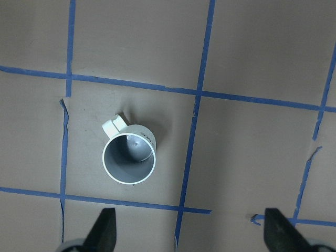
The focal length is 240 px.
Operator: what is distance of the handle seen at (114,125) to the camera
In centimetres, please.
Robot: 42.9 centimetres.
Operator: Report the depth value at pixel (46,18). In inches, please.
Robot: 16.8 inches.
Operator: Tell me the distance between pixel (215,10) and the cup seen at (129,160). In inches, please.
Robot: 12.5 inches.
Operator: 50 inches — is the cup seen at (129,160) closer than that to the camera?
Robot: Yes.
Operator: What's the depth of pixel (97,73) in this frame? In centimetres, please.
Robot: 44.7 centimetres.
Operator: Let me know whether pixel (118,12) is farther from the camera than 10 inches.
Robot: Yes.
